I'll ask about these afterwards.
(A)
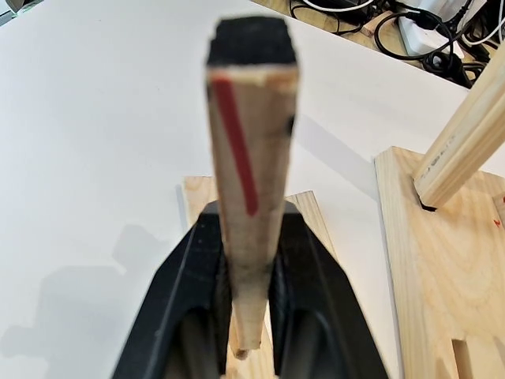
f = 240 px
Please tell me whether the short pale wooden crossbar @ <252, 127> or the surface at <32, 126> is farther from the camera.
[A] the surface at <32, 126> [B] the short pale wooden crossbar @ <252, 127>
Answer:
A
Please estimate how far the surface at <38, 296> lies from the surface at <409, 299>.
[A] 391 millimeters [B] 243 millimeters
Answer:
B
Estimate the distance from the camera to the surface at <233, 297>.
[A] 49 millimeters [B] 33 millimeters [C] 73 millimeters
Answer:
C
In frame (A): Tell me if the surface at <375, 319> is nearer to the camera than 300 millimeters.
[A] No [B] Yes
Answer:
B
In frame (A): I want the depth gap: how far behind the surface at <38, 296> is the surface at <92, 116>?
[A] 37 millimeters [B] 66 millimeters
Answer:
B
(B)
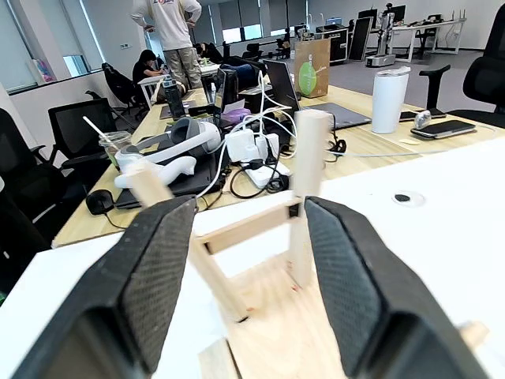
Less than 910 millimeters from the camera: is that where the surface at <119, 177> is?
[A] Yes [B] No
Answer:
A
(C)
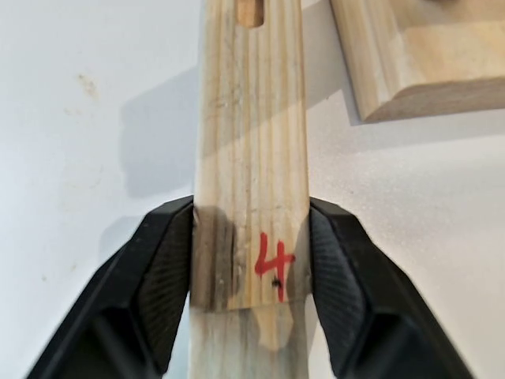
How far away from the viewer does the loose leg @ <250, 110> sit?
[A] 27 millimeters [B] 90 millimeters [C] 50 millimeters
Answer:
B
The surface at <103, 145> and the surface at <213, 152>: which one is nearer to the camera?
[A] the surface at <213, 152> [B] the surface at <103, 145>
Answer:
A
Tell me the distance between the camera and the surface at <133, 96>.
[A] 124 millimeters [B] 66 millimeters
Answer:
A
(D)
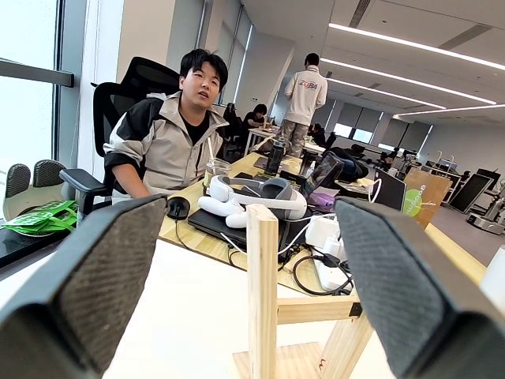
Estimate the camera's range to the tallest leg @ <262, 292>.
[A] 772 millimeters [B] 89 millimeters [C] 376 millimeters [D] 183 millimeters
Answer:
D
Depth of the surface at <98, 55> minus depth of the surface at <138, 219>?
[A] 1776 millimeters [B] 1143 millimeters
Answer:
B
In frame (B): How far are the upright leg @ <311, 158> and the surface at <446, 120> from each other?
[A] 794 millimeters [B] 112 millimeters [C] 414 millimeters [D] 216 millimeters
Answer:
A
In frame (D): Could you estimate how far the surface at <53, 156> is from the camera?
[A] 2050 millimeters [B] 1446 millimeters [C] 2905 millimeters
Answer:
B
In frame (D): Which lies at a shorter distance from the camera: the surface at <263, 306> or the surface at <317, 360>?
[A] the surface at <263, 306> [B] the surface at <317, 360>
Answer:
A
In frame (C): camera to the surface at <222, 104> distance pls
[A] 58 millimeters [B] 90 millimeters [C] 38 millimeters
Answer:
B
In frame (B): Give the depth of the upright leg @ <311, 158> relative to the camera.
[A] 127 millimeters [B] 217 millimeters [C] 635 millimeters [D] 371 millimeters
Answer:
B
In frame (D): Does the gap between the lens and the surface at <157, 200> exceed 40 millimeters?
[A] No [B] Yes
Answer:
B
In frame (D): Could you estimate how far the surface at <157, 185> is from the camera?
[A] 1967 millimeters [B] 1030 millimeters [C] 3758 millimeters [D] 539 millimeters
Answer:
B
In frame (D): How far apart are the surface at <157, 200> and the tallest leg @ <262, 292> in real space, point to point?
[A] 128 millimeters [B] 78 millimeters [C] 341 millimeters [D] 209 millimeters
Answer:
A
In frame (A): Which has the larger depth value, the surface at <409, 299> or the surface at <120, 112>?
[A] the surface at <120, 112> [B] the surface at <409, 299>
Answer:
A
